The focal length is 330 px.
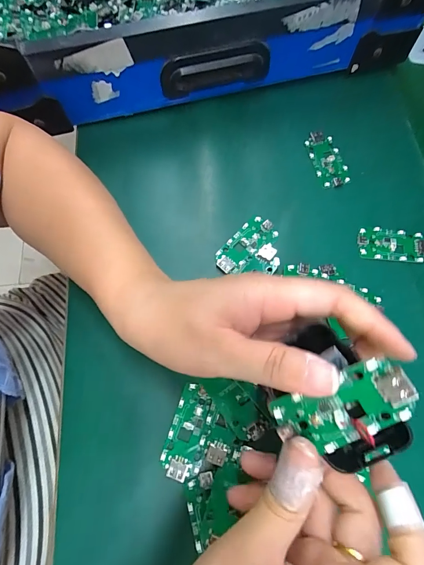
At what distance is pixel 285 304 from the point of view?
0.156 metres

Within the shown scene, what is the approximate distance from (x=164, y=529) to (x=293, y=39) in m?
0.416

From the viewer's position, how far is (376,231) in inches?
11.68

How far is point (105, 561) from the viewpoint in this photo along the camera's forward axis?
0.219 meters

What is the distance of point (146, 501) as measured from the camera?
0.754 feet

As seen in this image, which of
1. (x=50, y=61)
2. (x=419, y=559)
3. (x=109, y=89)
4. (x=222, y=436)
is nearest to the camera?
(x=419, y=559)

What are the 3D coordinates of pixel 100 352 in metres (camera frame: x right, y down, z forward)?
(-0.088, 0.056, 0.266)

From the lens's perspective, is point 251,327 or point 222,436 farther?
point 222,436

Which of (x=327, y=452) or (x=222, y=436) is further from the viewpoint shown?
(x=222, y=436)

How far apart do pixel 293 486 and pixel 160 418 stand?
0.129 metres

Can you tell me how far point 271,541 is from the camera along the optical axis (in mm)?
137

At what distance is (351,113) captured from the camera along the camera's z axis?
353mm

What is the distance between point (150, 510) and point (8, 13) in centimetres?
47.1

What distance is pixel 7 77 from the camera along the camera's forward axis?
0.878 feet

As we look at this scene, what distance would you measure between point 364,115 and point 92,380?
1.243 ft

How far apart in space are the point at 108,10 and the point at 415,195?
35.8 cm

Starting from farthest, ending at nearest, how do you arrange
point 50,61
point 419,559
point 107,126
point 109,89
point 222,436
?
point 107,126, point 109,89, point 50,61, point 222,436, point 419,559

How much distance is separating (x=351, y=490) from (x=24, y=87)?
36.9 centimetres

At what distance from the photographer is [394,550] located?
13.3cm

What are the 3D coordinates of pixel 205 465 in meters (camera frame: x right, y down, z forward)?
(-0.004, 0.128, 0.232)

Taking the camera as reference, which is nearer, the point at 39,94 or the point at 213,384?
the point at 213,384

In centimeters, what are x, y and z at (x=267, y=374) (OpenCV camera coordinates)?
(2.5, 4.1, 14.4)

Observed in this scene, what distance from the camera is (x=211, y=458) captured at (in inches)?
9.12
